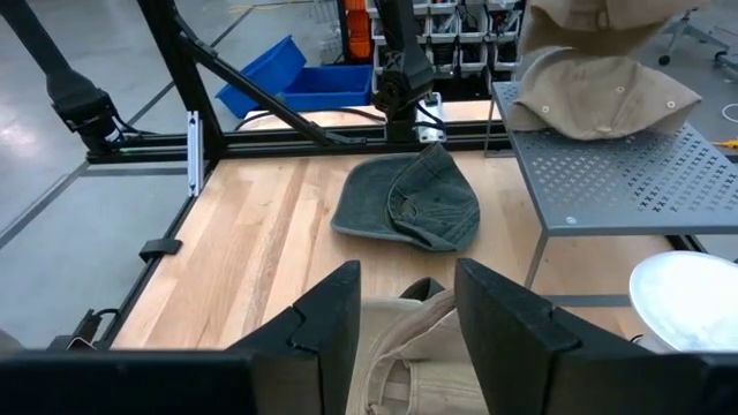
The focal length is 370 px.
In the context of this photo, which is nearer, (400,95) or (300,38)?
(400,95)

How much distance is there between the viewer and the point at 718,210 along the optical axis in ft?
1.158

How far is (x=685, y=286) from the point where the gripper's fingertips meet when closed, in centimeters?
26.6

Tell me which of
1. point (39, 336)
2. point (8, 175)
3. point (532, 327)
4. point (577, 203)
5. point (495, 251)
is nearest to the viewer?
point (532, 327)

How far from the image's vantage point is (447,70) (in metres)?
2.249

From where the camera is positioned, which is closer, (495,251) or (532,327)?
(532,327)

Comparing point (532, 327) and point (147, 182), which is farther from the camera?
point (147, 182)

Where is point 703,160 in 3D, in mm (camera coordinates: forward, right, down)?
(406, 370, -54)

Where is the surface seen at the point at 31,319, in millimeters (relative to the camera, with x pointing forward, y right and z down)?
(1558, -1443, 469)

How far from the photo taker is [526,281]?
0.435 meters

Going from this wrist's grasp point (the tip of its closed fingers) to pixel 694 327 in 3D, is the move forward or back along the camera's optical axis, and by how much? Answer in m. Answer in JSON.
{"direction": "forward", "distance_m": 0.136}

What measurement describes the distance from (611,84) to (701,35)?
3664 mm

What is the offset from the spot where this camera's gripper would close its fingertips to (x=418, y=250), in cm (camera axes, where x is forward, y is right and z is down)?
(41.8, 5.7, 4.0)

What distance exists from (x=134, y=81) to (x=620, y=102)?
373.2 centimetres

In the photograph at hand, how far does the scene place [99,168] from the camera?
7.815ft

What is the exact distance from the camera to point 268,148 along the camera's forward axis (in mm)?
729

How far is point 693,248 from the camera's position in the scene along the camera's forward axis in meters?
0.470

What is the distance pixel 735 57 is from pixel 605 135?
3.376 metres

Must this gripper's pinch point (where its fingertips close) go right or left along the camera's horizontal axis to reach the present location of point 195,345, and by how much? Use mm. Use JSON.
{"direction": "left", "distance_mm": 225}

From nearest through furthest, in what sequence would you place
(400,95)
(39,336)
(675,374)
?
(675,374)
(400,95)
(39,336)

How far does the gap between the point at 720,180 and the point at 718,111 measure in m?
2.610

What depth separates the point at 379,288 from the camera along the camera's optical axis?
487 mm

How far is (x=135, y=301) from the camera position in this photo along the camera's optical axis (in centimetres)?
50.6

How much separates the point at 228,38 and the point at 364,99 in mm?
2132

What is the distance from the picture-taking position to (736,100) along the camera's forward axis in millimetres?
2299

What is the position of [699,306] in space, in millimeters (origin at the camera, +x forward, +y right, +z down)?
(252, 226, 66)

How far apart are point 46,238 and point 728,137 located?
3.742m
